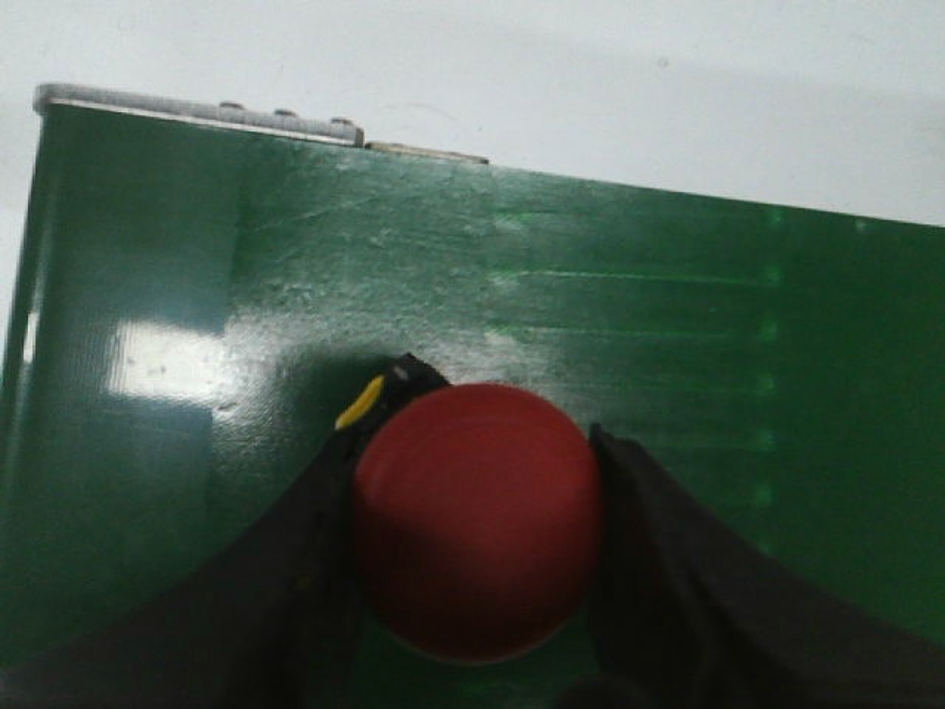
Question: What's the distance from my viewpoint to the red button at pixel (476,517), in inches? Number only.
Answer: 4.0

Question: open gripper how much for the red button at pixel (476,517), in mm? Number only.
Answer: 37

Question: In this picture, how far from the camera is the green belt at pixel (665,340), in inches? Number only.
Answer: 7.6

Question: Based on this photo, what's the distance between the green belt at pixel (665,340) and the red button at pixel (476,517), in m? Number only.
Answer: 0.106

